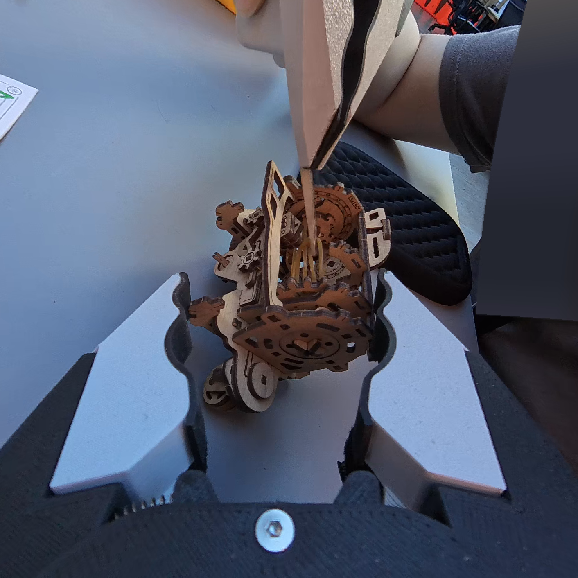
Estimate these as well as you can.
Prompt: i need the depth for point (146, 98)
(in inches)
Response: 9.6 in, roughly.

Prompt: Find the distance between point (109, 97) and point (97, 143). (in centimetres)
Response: About 5.0 cm.

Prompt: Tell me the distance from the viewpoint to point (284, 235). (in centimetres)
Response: 14.6 cm or so.

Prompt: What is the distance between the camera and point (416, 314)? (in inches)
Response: Point (416, 314) sits about 4.0 in away.

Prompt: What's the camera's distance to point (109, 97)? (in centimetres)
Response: About 22.6 cm.

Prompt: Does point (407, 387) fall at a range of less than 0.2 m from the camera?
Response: yes

